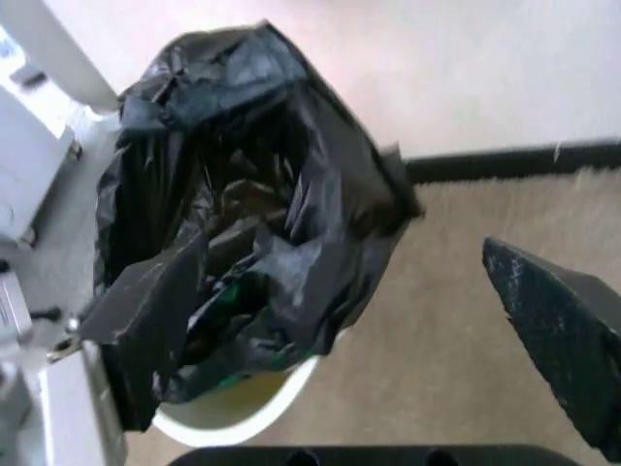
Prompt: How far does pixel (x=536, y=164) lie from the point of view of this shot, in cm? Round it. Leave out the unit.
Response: 53

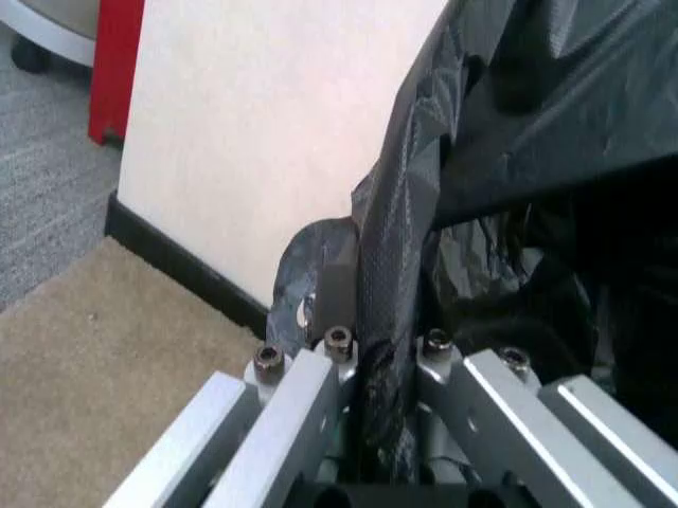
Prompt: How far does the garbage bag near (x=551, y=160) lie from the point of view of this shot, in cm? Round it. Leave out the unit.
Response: 11

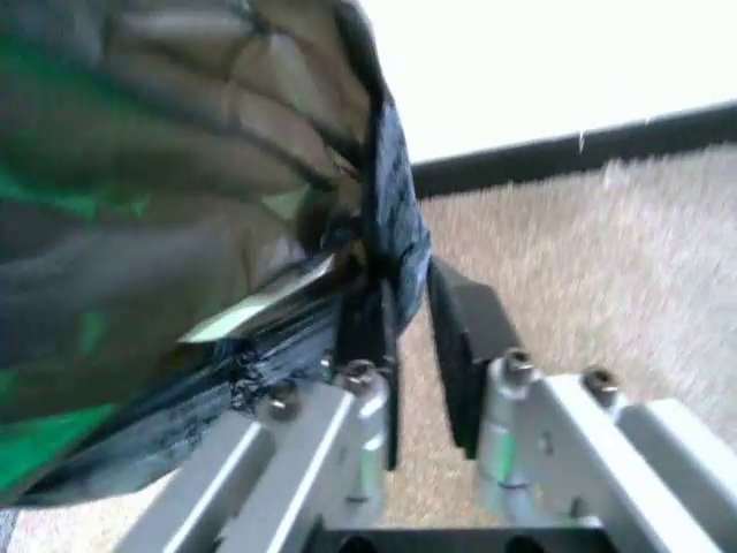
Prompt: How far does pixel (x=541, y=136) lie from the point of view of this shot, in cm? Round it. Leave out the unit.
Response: 48

